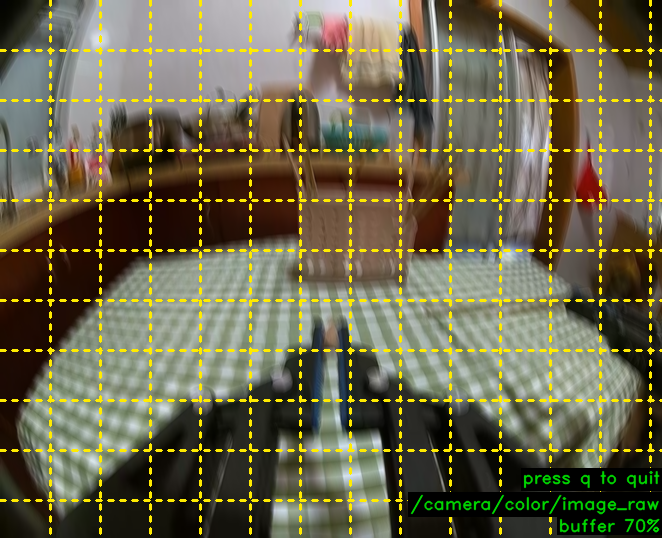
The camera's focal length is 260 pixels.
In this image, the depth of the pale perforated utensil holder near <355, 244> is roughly 0.38 metres.
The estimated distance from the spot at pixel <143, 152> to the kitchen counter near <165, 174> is 0.24 metres.
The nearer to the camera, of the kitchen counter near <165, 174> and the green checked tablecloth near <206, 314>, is the green checked tablecloth.
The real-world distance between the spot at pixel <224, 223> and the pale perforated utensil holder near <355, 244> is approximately 0.52 metres.
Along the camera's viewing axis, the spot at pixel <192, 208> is 0.71 metres out.
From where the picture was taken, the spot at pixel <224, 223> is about 0.74 metres away.
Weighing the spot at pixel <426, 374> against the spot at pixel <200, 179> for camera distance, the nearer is the spot at pixel <426, 374>.
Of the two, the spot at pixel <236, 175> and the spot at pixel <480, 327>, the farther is the spot at pixel <236, 175>.
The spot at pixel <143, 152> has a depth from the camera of 0.70 metres.
